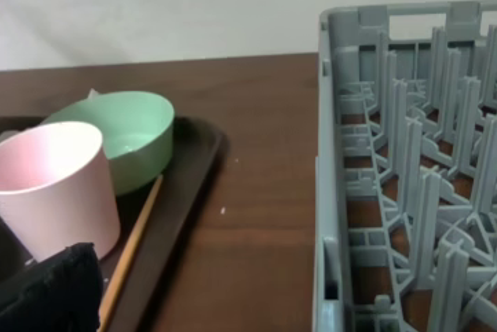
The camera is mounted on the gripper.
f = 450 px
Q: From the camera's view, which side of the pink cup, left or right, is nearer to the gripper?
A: right
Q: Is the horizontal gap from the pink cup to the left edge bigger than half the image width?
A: no
